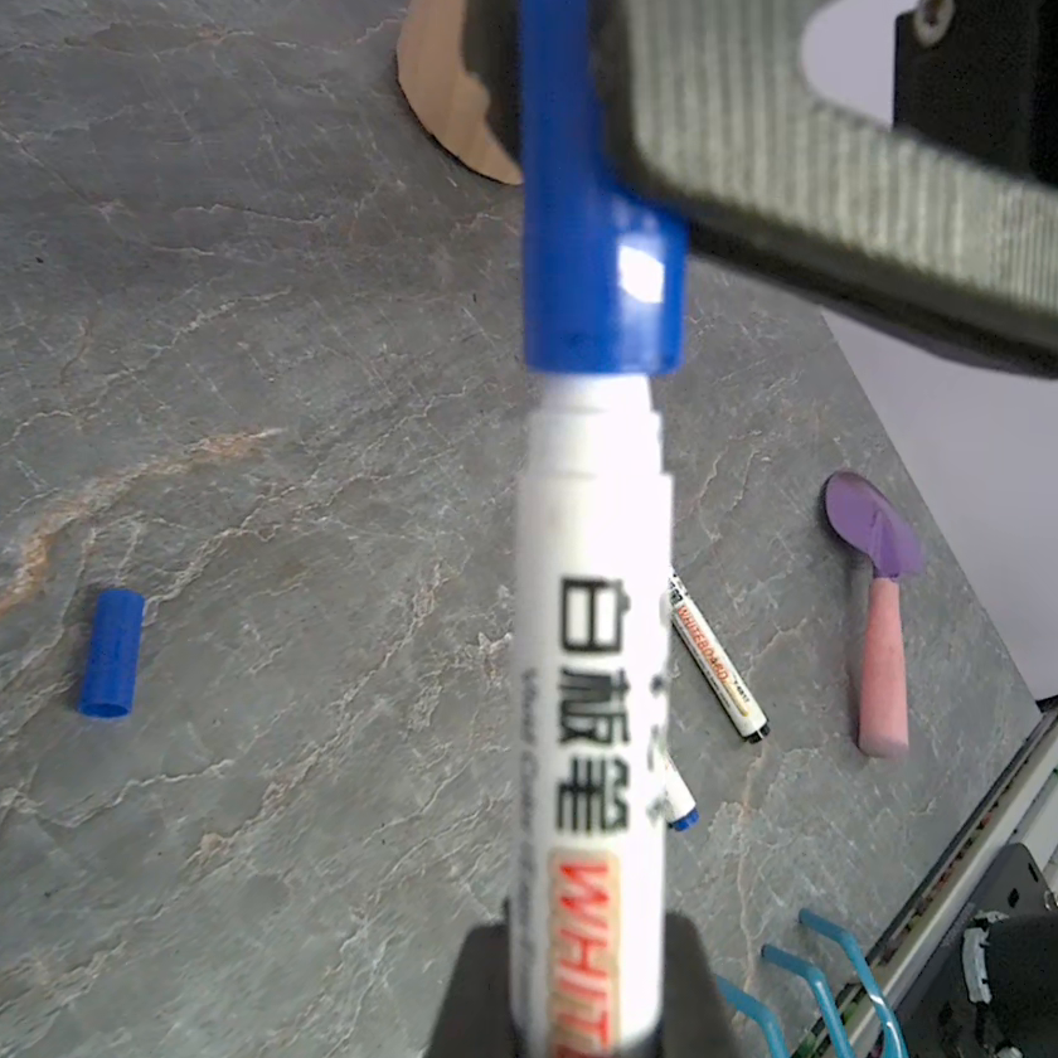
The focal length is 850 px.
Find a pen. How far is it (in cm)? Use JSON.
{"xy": [600, 244], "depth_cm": 6.4}
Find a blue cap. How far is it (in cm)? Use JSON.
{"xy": [121, 607], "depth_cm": 25.8}
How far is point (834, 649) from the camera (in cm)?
50.0
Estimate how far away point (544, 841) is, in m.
0.066
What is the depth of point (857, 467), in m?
0.616
